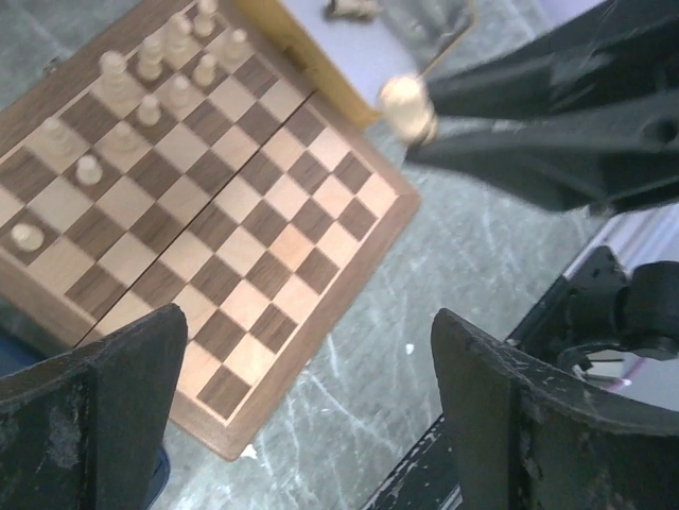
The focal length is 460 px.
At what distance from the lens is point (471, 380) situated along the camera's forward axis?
105 mm

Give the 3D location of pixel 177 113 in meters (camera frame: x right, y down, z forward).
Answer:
(-0.128, -0.112, 0.358)

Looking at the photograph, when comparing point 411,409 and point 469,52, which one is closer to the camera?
point 411,409

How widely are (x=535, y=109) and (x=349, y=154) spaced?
0.245 meters

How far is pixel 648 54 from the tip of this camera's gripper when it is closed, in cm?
14.4

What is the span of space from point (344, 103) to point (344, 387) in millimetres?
256

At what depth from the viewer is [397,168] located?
0.472 metres

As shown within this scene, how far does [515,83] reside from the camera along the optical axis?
0.551 ft

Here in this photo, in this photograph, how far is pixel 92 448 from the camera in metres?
0.087

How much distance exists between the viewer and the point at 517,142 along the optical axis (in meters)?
0.161

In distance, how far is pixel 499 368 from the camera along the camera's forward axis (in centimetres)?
9.2

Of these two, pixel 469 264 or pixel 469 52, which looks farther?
pixel 469 52

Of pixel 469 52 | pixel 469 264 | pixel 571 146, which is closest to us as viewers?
pixel 571 146

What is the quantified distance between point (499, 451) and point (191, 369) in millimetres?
291

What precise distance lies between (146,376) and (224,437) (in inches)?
10.10

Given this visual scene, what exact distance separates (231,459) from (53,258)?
0.195 metres

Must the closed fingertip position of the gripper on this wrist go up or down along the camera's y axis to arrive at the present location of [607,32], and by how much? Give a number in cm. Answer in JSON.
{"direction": "up", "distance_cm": 9.1}

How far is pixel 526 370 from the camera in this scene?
92 mm

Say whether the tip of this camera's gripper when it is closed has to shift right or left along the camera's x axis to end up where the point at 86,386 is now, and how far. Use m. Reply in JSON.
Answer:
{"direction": "left", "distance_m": 0.037}

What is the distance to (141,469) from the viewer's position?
0.111 metres

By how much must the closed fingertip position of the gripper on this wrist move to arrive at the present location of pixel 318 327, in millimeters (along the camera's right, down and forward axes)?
(-7, 43, 237)

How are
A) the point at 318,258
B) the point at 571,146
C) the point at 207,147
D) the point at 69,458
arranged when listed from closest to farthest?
the point at 69,458
the point at 571,146
the point at 207,147
the point at 318,258

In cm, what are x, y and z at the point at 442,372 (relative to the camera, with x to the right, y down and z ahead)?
(2.9, 3.3, 13.0)

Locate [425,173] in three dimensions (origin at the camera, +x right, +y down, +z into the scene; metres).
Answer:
(0.091, -0.085, 0.485)

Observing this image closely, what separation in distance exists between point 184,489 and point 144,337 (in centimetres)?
29.6

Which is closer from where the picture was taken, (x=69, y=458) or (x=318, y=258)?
(x=69, y=458)

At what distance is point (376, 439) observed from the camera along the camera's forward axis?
42.3 cm
